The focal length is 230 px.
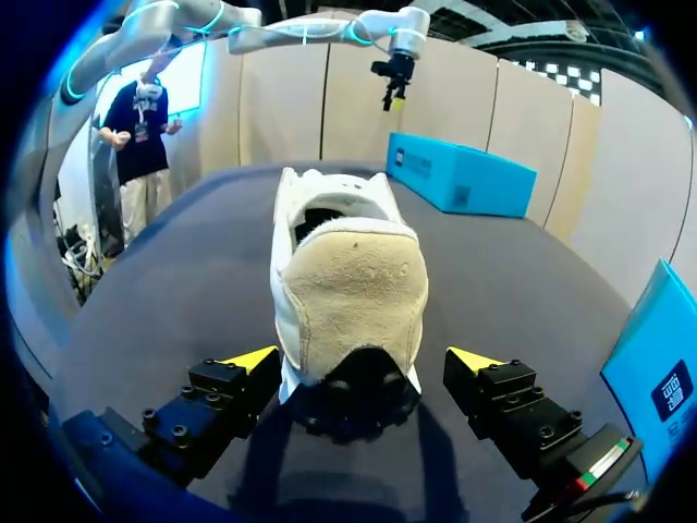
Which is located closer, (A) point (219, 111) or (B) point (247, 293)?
(B) point (247, 293)

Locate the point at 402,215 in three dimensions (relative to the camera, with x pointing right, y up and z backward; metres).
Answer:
(0.070, 0.096, -0.406)

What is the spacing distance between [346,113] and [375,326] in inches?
69.21

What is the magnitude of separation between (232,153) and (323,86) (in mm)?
936

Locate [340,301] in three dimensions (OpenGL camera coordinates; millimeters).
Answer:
(-8, -12, -82)

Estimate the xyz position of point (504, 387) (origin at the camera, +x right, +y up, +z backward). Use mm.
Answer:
(51, -43, -63)

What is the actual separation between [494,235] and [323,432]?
42.0 centimetres

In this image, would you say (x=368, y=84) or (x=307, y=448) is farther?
(x=368, y=84)

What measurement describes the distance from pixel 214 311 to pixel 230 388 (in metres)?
0.153

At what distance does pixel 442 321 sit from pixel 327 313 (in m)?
0.152

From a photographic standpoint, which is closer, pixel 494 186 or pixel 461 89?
pixel 494 186

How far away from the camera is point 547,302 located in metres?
0.234

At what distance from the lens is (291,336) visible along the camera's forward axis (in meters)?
0.087

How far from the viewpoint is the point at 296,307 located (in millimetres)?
83

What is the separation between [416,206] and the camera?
456 millimetres

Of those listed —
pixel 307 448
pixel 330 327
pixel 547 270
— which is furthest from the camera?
pixel 547 270

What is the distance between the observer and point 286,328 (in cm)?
8.9

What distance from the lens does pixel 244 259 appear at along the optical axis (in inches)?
9.99

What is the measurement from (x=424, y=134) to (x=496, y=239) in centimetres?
164.9

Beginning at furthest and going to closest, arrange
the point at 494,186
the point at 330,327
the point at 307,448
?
the point at 494,186 → the point at 307,448 → the point at 330,327

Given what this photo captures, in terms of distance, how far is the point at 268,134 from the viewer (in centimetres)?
146.4

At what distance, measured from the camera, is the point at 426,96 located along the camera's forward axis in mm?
1426

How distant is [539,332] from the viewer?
0.190 meters
